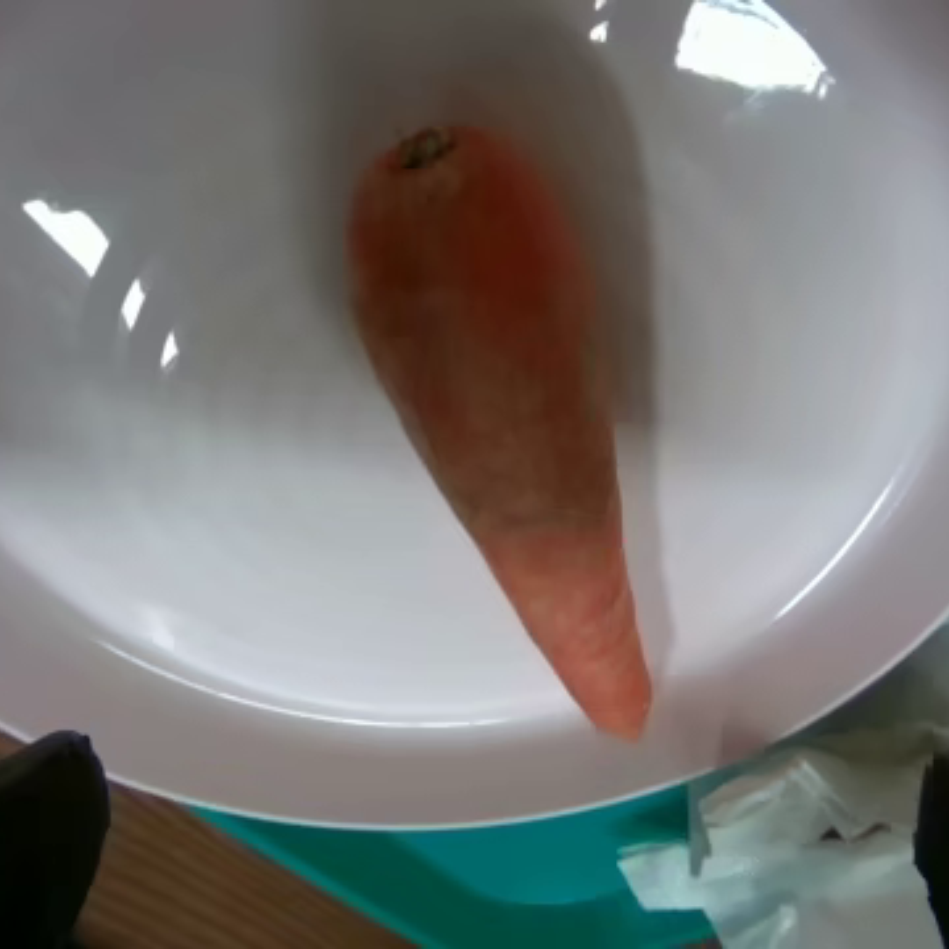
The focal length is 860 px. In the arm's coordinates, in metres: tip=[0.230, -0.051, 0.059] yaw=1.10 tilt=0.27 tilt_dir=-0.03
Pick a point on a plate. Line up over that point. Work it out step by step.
Plate: at (85, 473)
Spot straight below the gripper: (478, 542)
Error right in the picture ≈ -0.063 m
Error up in the picture ≈ -0.003 m
Picture right, in the arm's axes = (cos(yaw), sin(yaw)) = (cos(1.10), sin(1.10)) = (0.454, 0.891)
Picture up, in the arm's axes = (-sin(yaw), cos(yaw)) = (-0.891, 0.454)
Move = error right × picture right + error up × picture up = -0.063 × (0.454, 0.891) + (-0.003) × (-0.891, 0.454) = (-0.026, -0.057) m
New position = tip + move = (0.230, -0.051) + (-0.026, -0.057) = (0.204, -0.108) m
Distance to move = √((-0.026)² + (-0.057)²) = 0.063 m
Lined up to begin with (within 0.02 m)? 0.063 ≥ 0.02, so no
